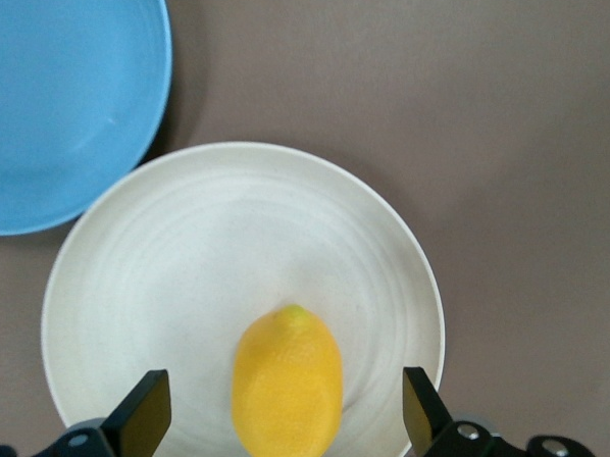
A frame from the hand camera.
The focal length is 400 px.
Point to the yellow-orange lemon.
[287, 389]
Need depth of the beige-pink plate @ [188, 261] from the camera. Report lengths in cm. Tell me briefly.
It's 23.3 centimeters away.
How much is the distance from the point at [344, 285] to the point at [350, 74] in cm? Tell me briefly.
Somewhere around 12.4 centimeters.
At which pixel can you see a blue plate, and how far away, in cm?
[64, 96], 23.0 centimeters
